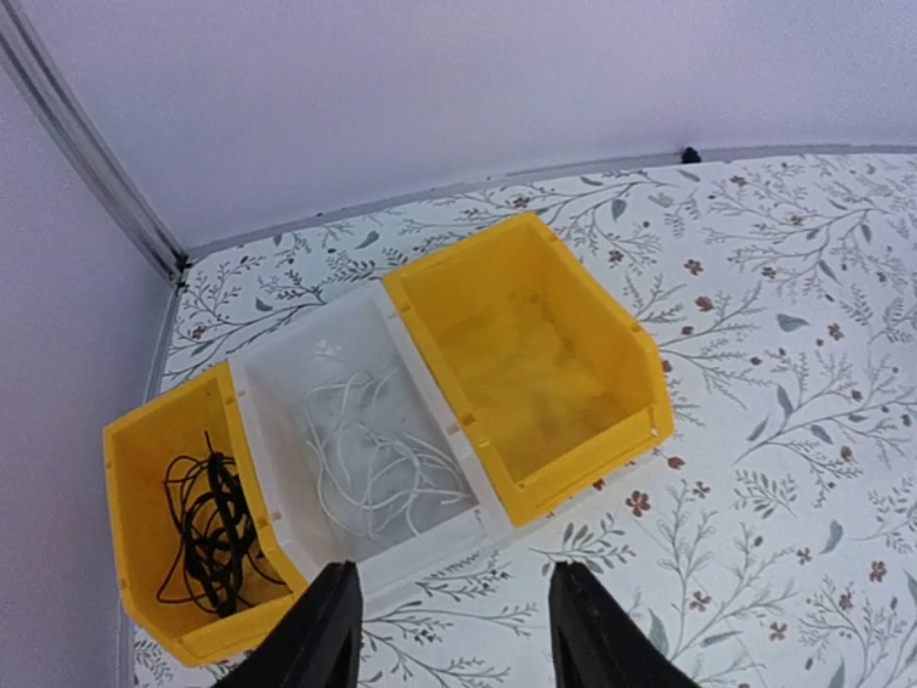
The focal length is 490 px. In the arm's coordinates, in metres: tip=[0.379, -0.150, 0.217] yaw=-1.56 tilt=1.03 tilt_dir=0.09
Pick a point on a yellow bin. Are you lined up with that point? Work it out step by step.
Yellow bin: at (549, 376)
Spot straight below the gripper: (498, 607)
Error right in the picture ≈ 0.043 m
Error up in the picture ≈ 0.161 m
Picture right, in the arm's axes = (cos(yaw), sin(yaw)) = (cos(-1.56), sin(-1.56)) = (0.011, -1.000)
Picture up, in the arm's axes = (-sin(yaw), cos(yaw)) = (1.000, 0.011)
Move = error right × picture right + error up × picture up = 0.043 × (0.011, -1.000) + 0.161 × (1.000, 0.011) = (0.161, -0.041) m
Goal = tip + move = (0.379, -0.150) + (0.161, -0.041) = (0.540, -0.191) m
Distance to move = √(0.161² + (-0.041)²) = 0.166 m
Lined up (within 0.02 m)? 0.166 ≥ 0.02, so no
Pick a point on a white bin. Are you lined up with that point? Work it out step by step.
White bin: at (338, 387)
Spot straight below the gripper: (498, 607)
Error right in the picture ≈ -0.116 m
Error up in the picture ≈ 0.159 m
Picture right, in the arm's axes = (cos(yaw), sin(yaw)) = (cos(-1.56), sin(-1.56)) = (0.011, -1.000)
Picture up, in the arm's axes = (-sin(yaw), cos(yaw)) = (1.000, 0.011)
Move = error right × picture right + error up × picture up = -0.116 × (0.011, -1.000) + 0.159 × (1.000, 0.011) = (0.158, 0.118) m
Goal = tip + move = (0.379, -0.150) + (0.158, 0.118) = (0.537, -0.032) m
Distance to move = √(0.158² + 0.118²) = 0.197 m
Lined up (within 0.02 m)? 0.197 ≥ 0.02, so no
